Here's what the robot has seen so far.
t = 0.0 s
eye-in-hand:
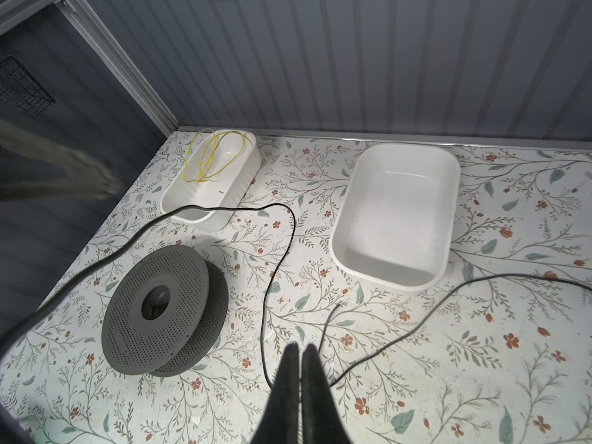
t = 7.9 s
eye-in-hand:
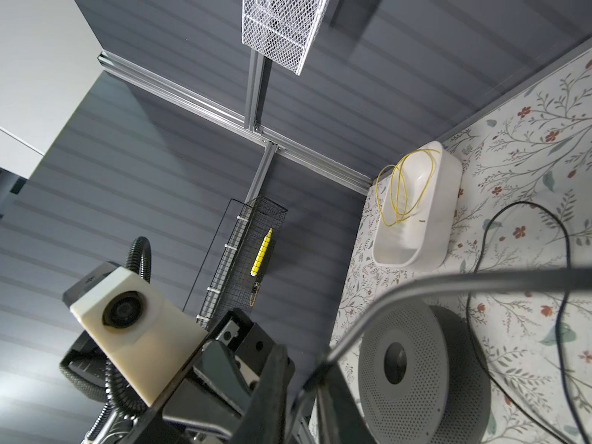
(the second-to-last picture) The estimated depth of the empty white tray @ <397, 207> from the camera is 45 cm.
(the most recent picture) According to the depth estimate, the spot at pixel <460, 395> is 33 cm from the camera.
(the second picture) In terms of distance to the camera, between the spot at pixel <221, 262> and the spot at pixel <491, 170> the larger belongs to the spot at pixel <221, 262>.
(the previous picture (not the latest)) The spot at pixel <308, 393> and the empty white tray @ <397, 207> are 43 cm apart.
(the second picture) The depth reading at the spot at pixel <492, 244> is 36 cm.
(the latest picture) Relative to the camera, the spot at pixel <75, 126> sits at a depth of 73 cm.
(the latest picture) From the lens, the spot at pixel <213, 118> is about 83 cm away.
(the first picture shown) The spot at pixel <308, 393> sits 7 cm from the camera.
